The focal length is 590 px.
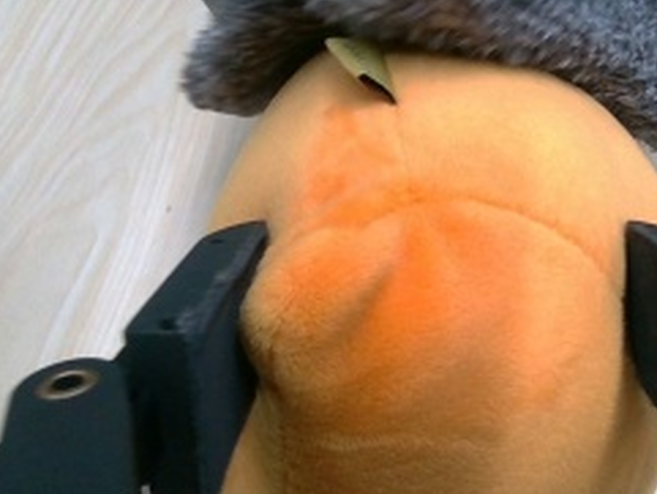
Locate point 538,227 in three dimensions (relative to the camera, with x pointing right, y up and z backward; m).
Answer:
(0.030, 0.003, -0.082)

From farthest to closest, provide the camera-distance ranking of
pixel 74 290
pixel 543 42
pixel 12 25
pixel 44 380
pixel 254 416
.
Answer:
pixel 12 25, pixel 74 290, pixel 543 42, pixel 254 416, pixel 44 380

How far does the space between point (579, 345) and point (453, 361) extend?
0.02m

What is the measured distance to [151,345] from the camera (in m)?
0.07

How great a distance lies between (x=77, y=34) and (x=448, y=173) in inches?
11.35

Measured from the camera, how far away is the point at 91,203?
0.25 m

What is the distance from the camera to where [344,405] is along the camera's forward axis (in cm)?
7.9

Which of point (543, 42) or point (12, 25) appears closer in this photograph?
point (543, 42)

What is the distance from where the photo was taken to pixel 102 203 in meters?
0.24

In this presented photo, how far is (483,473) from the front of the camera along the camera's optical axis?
0.255 feet

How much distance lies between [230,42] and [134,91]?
0.17 metres

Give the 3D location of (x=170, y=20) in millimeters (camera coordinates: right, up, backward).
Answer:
(-81, 118, -313)

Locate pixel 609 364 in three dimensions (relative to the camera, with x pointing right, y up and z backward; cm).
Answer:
(4.1, -1.7, -8.4)

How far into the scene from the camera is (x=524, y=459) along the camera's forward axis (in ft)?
0.26

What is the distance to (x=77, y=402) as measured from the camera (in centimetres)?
6.4

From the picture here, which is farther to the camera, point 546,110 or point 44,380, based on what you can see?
point 546,110

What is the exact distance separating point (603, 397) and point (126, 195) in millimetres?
208

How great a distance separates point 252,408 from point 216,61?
0.09 meters

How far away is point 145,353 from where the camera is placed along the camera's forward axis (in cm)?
7.1

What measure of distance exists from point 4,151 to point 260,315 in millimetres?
233

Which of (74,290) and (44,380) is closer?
(44,380)

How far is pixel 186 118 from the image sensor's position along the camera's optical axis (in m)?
0.27

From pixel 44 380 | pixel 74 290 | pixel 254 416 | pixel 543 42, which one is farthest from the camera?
pixel 74 290
